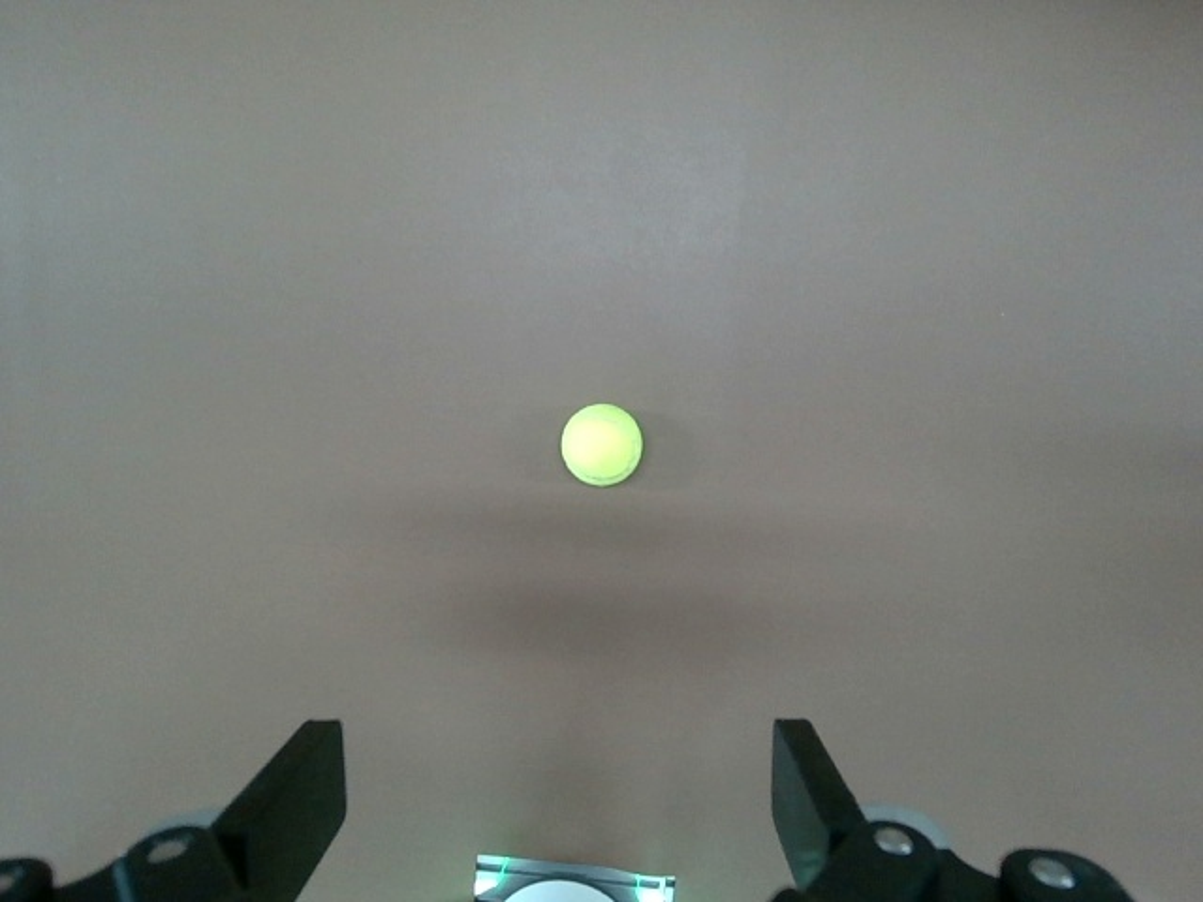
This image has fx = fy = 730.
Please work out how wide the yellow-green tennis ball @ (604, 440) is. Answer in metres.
Somewhere near 0.064 m.
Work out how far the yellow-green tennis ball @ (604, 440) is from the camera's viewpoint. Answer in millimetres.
The depth is 578 mm.
